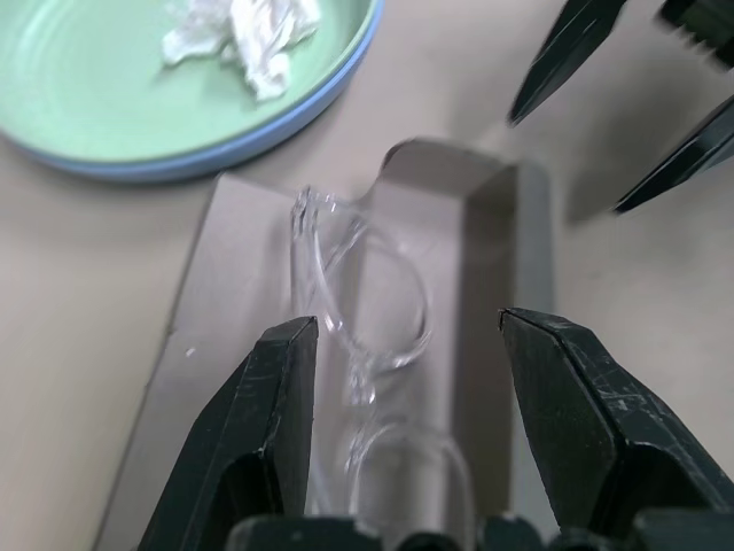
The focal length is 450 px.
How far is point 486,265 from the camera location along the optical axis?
16.2 centimetres

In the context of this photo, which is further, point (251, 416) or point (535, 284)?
point (535, 284)

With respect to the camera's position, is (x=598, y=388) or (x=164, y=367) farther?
(x=164, y=367)

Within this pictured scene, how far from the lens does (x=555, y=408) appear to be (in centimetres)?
7.6

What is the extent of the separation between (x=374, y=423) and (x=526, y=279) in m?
0.072

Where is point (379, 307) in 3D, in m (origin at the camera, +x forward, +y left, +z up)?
(0.155, -0.004, -0.010)

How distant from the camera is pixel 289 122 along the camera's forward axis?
17.7 centimetres

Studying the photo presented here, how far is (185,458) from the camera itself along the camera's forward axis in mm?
61

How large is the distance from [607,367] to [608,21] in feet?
0.415

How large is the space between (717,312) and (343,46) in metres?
0.178

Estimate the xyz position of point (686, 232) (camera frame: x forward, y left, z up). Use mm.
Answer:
(159, -114, 17)

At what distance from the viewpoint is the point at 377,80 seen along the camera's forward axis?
0.199 metres

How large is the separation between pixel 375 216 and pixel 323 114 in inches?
2.26

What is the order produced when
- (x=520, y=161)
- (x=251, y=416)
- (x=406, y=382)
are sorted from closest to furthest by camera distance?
(x=251, y=416) < (x=406, y=382) < (x=520, y=161)

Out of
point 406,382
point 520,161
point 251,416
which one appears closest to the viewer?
point 251,416

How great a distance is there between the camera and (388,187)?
0.177 metres

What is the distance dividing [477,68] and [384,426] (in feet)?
0.510

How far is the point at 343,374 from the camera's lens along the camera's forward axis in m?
0.145

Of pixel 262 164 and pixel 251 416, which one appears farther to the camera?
pixel 262 164

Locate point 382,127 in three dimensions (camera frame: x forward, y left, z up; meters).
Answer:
(0.187, -0.006, 0.063)

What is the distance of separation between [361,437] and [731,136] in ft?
0.461

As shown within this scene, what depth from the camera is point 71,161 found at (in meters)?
0.170

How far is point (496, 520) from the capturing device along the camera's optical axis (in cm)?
5.2
